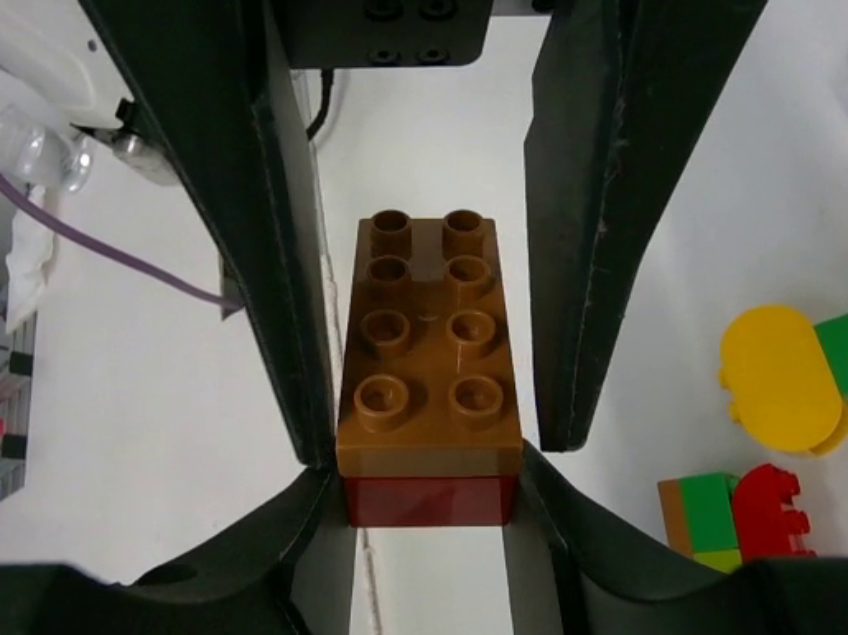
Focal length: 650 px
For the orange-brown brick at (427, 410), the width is 3.1 cm.
